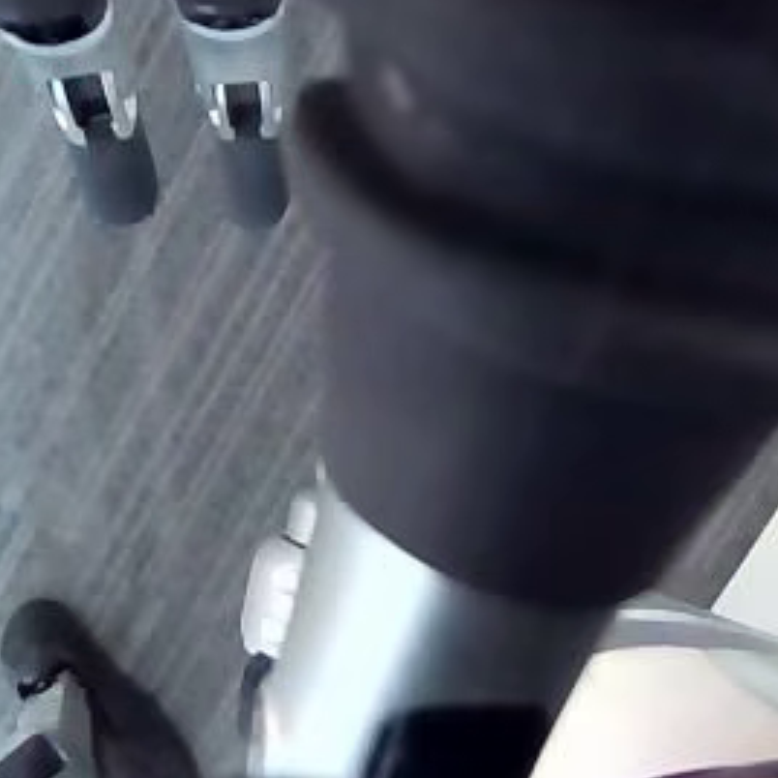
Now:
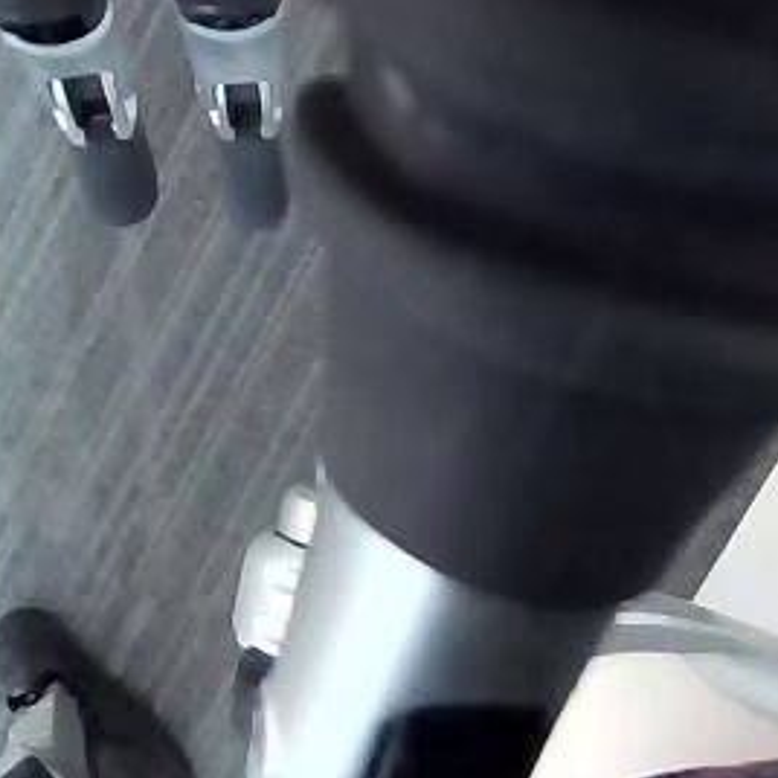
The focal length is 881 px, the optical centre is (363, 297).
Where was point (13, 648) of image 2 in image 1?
[24, 637]
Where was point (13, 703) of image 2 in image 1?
[23, 691]
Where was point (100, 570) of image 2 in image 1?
[110, 570]
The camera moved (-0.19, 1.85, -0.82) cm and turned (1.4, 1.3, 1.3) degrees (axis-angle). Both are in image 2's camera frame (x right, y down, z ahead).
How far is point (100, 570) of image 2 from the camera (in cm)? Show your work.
Match in image 1: (110, 570)
Lens distortion: small
Corrected for the turn = (110, 570) rotated by (-1.4, -1.3, -1.3) degrees = (93, 602)
Disparity in y = 602 - 570 = 32 px
Pixels from centre = 602 - 297 = 305 px
Depth = (focal length × move down - pixels from centre × move ahead) / disparity = (881 × 1.85 - 305 × (-0.82)) / 32 = (1629.85 - (-250.1)) / 32 = 1879.95 / 32 = 58.7 cm
